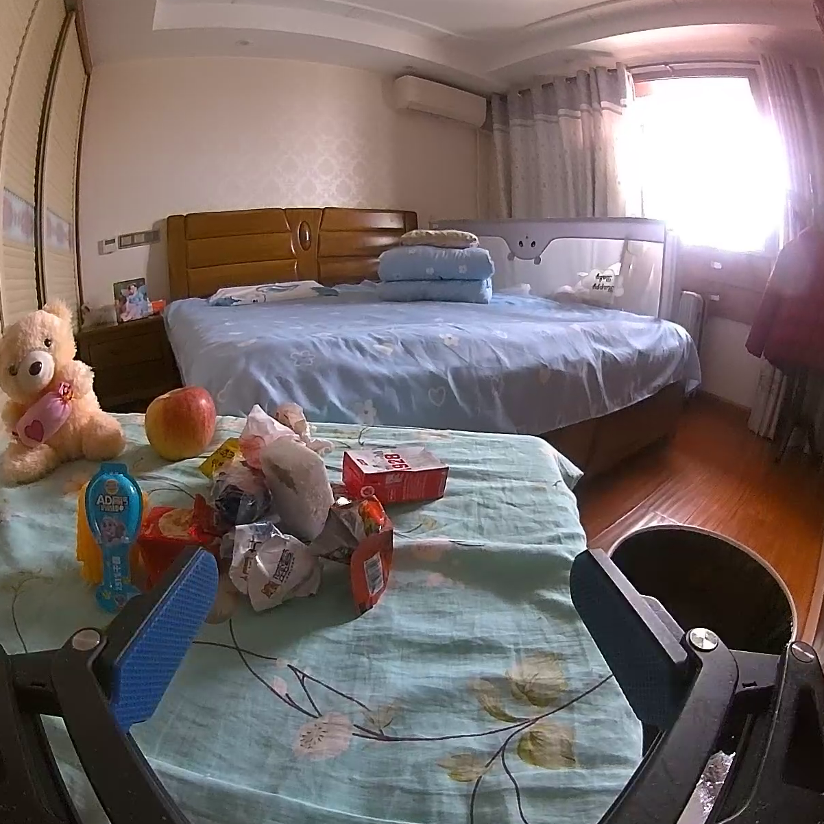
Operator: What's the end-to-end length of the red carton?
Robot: 8.8 centimeters
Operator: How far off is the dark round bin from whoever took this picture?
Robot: 30.2 centimeters
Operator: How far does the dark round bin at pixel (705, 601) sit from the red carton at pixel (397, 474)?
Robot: 32.9 centimeters
